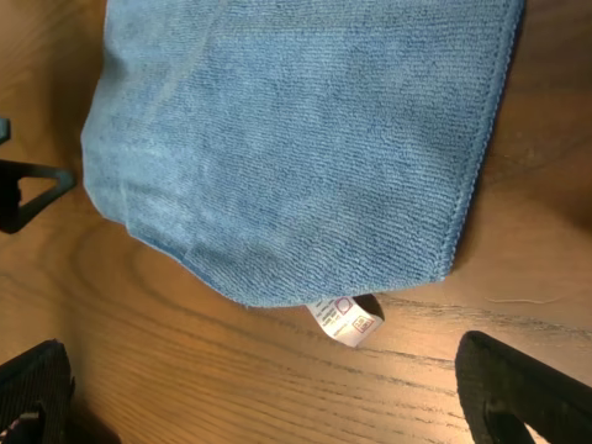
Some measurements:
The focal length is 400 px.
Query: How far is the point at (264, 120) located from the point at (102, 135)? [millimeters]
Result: I get 152 millimeters.
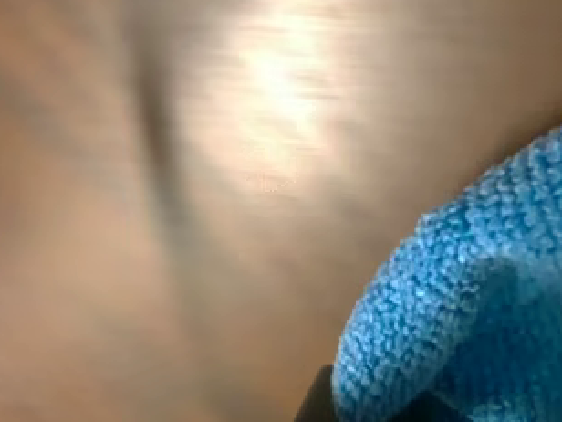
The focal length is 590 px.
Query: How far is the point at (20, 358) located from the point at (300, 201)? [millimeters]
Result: I get 94 millimeters.
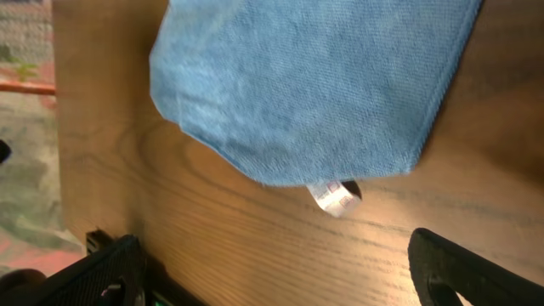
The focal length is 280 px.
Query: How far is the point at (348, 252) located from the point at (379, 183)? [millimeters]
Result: I get 50 millimeters.
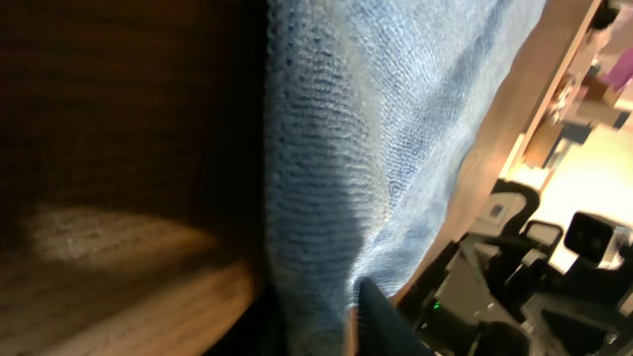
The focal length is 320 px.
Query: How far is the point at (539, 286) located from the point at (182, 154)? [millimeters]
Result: I get 372 millimeters.
